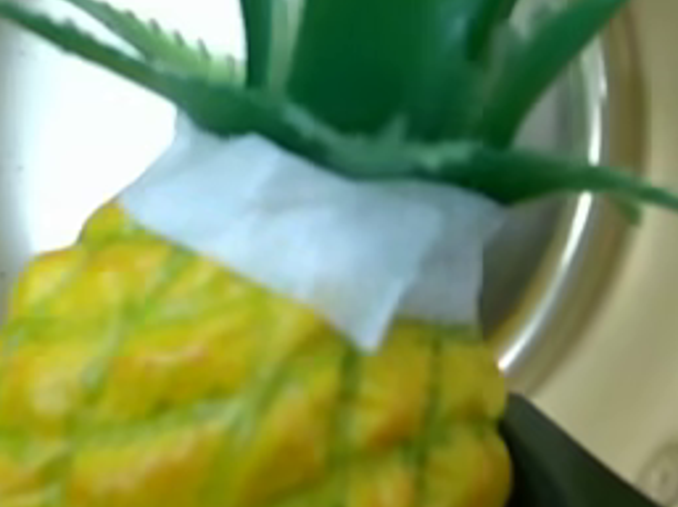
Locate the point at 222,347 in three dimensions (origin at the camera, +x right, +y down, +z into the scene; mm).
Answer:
(-9, 7, 81)

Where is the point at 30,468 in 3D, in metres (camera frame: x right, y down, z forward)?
(-0.024, 0.016, 0.079)

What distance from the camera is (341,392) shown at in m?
0.08

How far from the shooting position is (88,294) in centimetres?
8.6

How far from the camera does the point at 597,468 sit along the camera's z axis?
0.10m

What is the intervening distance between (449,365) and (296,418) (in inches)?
0.70

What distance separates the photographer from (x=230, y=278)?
3.37 inches

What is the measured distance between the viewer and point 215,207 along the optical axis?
0.09m

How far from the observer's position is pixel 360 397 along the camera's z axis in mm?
84

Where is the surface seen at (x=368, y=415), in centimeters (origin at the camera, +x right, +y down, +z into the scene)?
(0.2, 1.3, 8.4)

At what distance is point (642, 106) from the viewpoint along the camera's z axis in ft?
0.51

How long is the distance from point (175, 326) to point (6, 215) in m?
0.11

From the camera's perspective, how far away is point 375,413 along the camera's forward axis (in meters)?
0.09

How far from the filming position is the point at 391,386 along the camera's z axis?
86 millimetres
